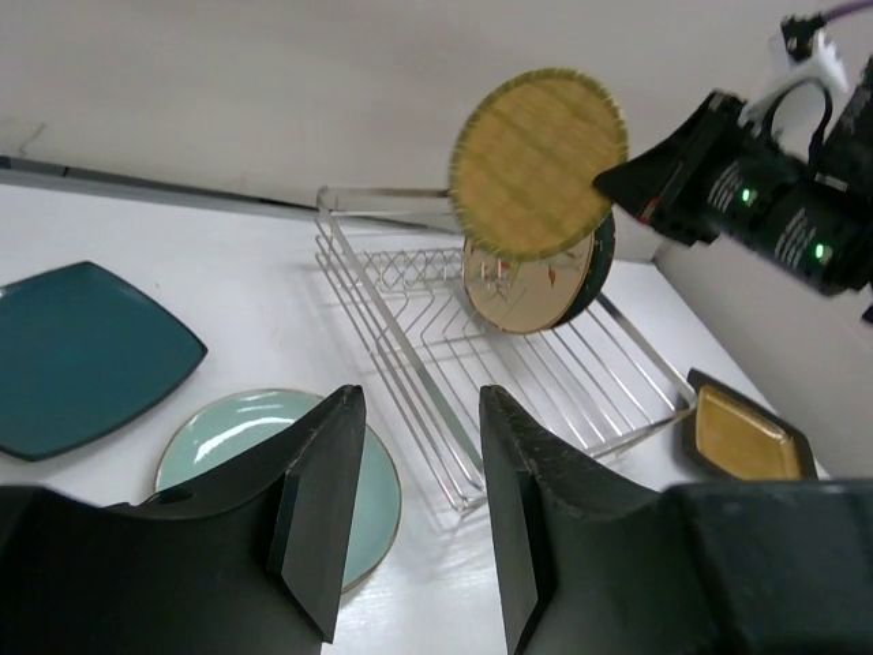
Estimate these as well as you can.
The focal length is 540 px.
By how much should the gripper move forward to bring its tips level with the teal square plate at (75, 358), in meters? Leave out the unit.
0.189

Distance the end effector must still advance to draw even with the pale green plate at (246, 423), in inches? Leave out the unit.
6.3

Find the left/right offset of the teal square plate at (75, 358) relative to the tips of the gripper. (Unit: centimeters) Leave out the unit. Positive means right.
-30.6

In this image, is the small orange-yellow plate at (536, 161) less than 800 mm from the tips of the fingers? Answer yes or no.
yes

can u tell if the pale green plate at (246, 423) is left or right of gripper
left

